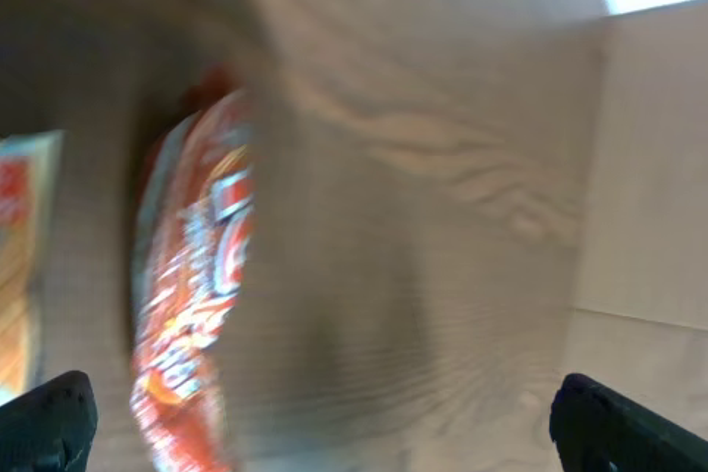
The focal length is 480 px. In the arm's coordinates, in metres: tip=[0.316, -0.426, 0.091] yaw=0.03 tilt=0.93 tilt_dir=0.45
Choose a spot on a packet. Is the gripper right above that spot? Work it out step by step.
Packet: at (193, 275)
Where the gripper would land: (92, 311)
Error right in the image ≈ 0.018 m
Error up in the image ≈ 0.013 m
Image right, in the arm's axes = (cos(yaw), sin(yaw)) = (cos(0.03), sin(0.03)) = (1.000, 0.030)
Image up, in the arm's axes = (-sin(yaw), cos(yaw)) = (-0.030, 1.000)
Move = error right * image right + error up * image up = 0.018 * (1.000, 0.030) + 0.013 * (-0.030, 1.000) = (0.018, 0.014) m
Goal = tip + move = (0.316, -0.426) + (0.018, 0.014) = (0.334, -0.412) m
Length of the move = sqrt(0.018^2 + 0.014^2) = 0.023 m
Lined up (within 0.02 m)? 0.023 >= 0.02, so no
